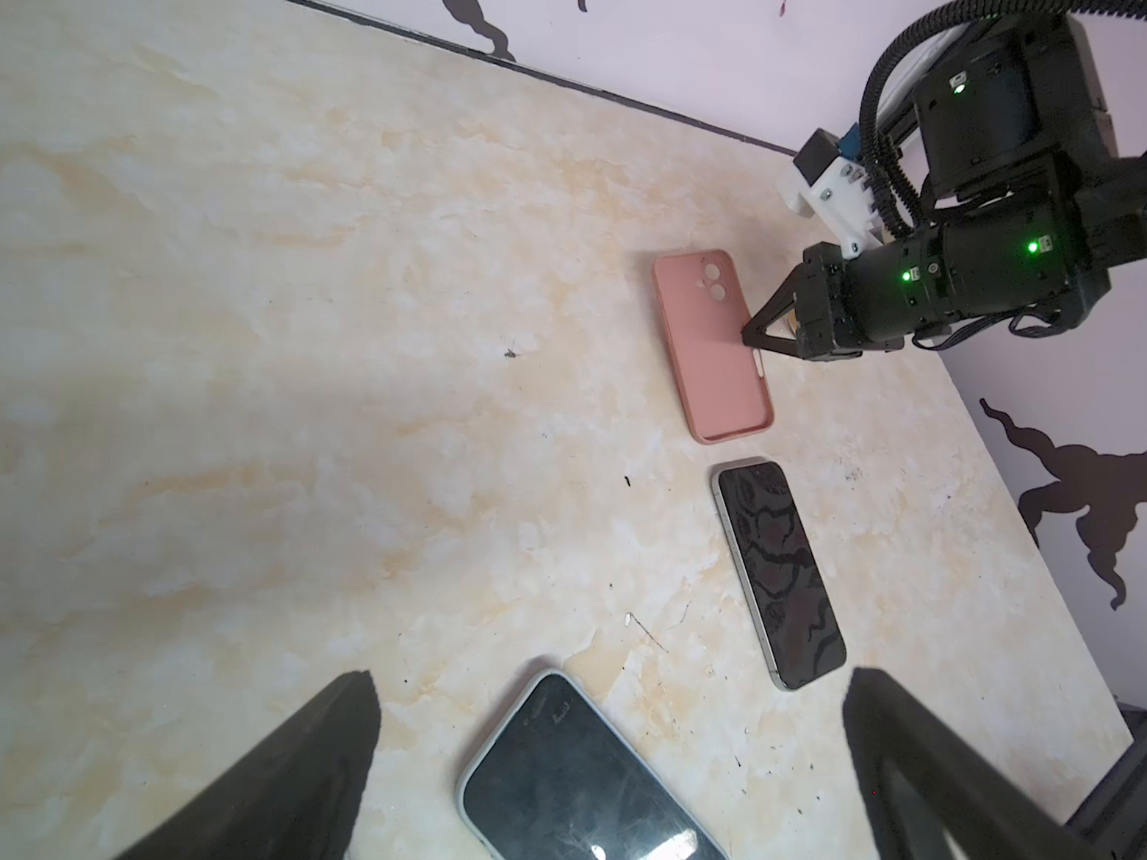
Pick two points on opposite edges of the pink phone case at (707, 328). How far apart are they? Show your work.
Actual size ≈ 15.9 cm
Edge pixels: (688, 253), (735, 438)
Size in the image = √((735 − 688)² + (438 − 253)²) = 191 px
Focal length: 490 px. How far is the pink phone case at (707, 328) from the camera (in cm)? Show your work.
Distance = focal length × actual size ÷ size in the image = 490 × 15.9 ÷ 191 = 40.8 cm
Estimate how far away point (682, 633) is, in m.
0.318
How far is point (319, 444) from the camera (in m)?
0.266
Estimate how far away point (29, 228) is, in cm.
24.4
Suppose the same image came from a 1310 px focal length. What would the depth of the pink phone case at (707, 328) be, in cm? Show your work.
Distance = focal length × actual size ÷ size in the image = 1310 × 15.9 ÷ 191 = 109.1 cm
